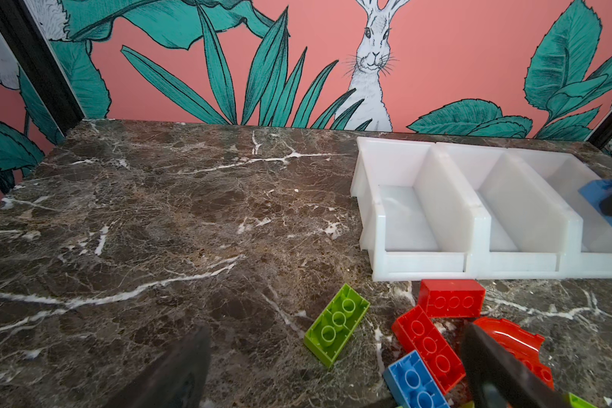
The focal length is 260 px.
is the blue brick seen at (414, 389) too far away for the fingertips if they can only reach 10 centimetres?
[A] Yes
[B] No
[A]
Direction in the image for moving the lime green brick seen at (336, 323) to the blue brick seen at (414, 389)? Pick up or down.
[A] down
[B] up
[A]
